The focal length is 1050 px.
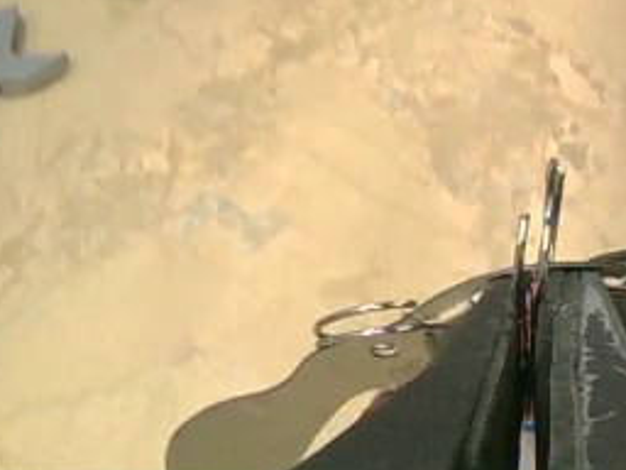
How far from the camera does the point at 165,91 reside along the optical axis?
0.651 m

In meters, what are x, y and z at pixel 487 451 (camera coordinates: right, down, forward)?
(0.015, 0.018, 0.089)

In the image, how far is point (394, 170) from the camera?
58.1 centimetres

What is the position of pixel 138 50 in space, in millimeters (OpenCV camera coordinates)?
(-101, -114, 680)

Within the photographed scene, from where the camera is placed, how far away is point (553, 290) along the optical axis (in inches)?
5.31

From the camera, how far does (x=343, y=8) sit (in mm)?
677

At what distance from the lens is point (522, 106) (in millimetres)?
594

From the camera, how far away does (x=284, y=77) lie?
64.3 centimetres

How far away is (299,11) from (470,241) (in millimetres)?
221

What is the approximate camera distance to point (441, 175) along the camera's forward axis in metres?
0.571

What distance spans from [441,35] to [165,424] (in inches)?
11.15

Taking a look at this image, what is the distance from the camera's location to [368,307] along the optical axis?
1.699 feet

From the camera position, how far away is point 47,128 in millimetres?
645

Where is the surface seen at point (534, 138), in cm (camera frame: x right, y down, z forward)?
(12.2, -5.3, 57.7)
